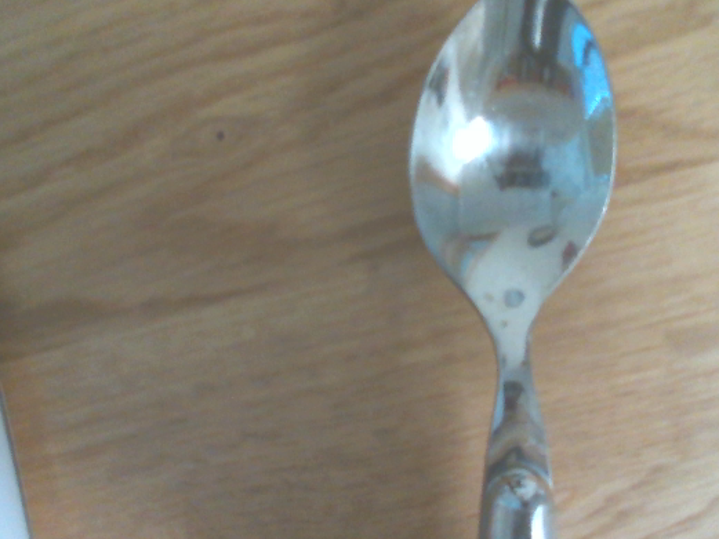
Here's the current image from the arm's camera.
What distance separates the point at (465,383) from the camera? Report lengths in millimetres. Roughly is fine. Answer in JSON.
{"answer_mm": 164}
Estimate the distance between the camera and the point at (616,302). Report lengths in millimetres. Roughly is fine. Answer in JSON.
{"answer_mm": 165}
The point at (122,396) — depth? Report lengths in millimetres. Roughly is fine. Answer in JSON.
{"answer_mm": 162}
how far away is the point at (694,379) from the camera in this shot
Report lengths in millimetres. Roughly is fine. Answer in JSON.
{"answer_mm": 165}
